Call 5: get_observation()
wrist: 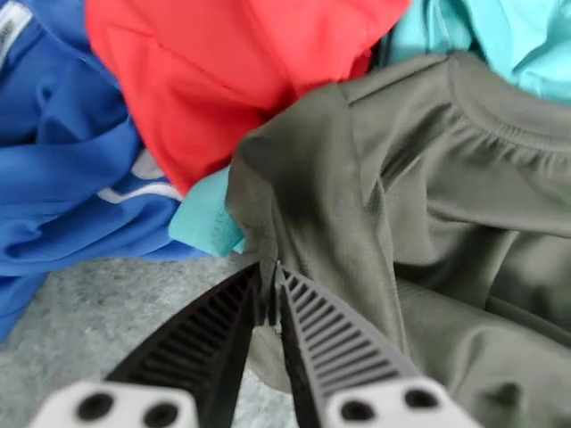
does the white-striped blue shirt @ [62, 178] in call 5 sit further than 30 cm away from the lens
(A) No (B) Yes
(A) No
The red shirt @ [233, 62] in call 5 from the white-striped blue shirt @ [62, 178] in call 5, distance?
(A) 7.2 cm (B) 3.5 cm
(A) 7.2 cm
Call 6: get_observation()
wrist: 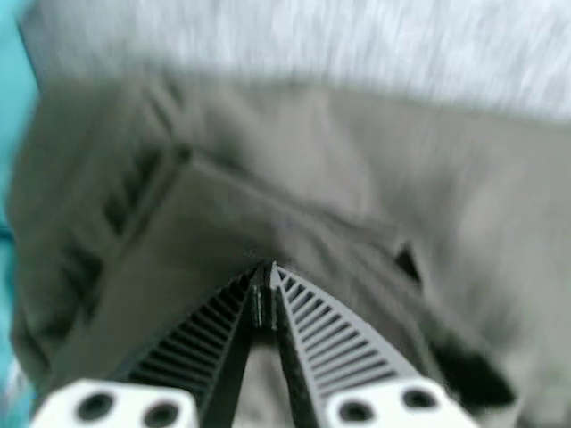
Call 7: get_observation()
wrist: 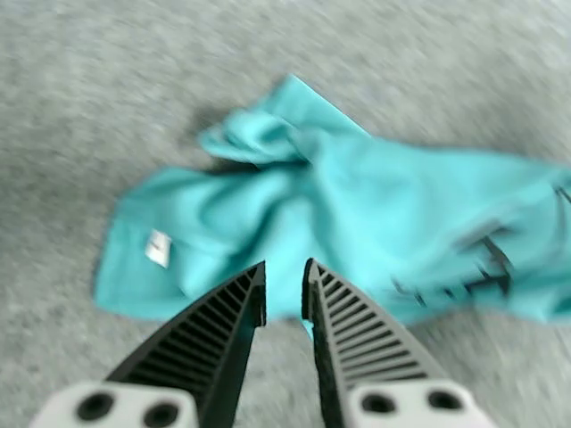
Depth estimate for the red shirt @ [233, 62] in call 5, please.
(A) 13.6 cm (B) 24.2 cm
(A) 13.6 cm
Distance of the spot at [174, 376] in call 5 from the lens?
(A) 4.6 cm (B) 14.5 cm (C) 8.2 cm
(C) 8.2 cm
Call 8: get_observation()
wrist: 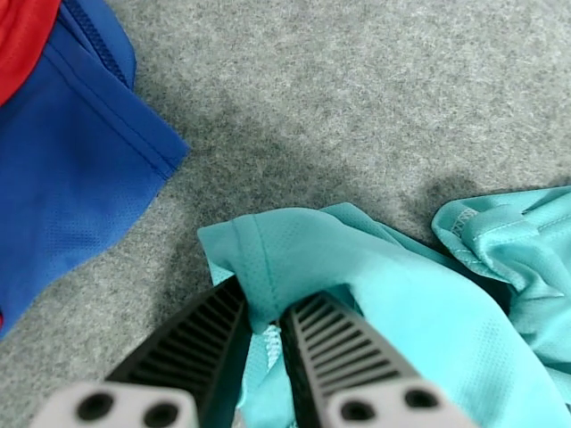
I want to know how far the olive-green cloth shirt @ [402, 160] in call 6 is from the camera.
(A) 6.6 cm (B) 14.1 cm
(B) 14.1 cm
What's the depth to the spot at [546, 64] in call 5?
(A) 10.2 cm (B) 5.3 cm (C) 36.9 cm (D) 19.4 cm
(D) 19.4 cm
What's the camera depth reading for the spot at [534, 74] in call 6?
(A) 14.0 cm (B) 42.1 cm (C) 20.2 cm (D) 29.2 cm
(A) 14.0 cm
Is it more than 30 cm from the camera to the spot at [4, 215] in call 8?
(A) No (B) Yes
(A) No
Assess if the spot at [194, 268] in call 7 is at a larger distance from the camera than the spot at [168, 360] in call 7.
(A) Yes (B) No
(A) Yes
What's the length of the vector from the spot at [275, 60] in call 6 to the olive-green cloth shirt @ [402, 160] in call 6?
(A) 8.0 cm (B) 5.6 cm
(B) 5.6 cm
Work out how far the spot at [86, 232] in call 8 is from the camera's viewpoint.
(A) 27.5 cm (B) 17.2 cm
(B) 17.2 cm
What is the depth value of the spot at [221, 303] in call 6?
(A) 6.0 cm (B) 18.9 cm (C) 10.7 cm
(C) 10.7 cm
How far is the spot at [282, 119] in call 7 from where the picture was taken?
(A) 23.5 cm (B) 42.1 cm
(A) 23.5 cm
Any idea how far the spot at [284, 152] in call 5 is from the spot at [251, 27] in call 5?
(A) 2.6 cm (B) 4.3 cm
(B) 4.3 cm
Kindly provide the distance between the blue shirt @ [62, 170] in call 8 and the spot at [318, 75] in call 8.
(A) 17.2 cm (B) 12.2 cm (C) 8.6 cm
(B) 12.2 cm
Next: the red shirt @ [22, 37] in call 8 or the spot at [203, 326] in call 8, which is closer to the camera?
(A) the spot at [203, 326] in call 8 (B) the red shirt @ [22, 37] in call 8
(A) the spot at [203, 326] in call 8
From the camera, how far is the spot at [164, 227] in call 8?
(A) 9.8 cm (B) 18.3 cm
(B) 18.3 cm
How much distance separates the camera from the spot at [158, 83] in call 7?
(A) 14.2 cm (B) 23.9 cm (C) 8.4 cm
(B) 23.9 cm
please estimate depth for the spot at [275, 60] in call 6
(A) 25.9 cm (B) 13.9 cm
(B) 13.9 cm
